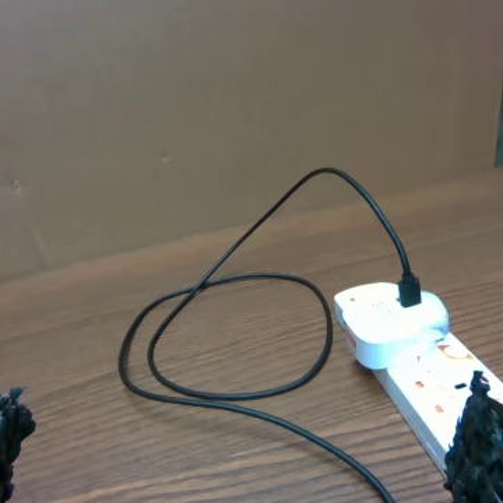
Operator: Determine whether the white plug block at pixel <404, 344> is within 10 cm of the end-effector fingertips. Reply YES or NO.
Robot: NO.
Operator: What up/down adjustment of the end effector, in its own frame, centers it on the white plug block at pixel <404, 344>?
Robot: Down by 11.5 cm.
